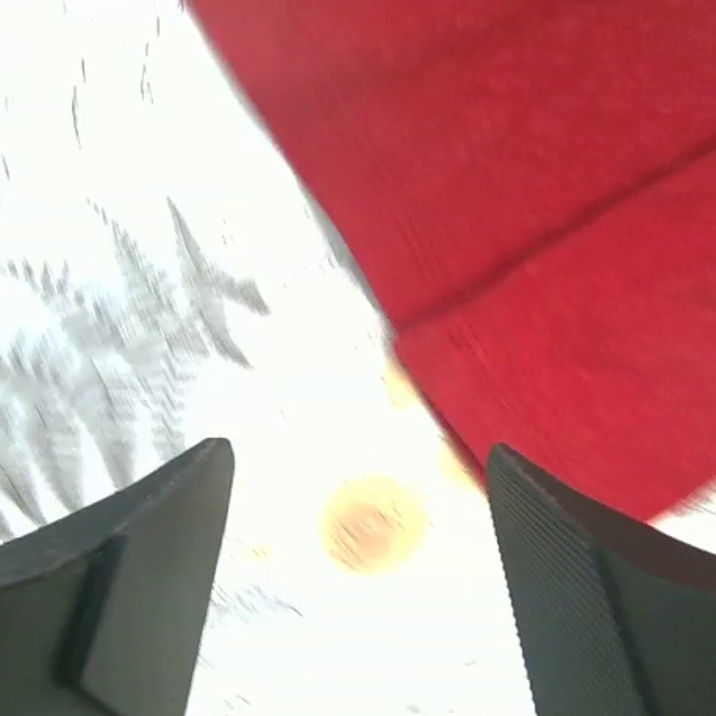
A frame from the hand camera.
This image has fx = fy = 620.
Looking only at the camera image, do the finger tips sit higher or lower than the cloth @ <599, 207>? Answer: lower
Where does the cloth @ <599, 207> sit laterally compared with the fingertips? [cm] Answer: 7.9 cm right
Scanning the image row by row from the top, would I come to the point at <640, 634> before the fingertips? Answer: no
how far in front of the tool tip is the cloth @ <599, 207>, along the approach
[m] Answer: 0.090 m
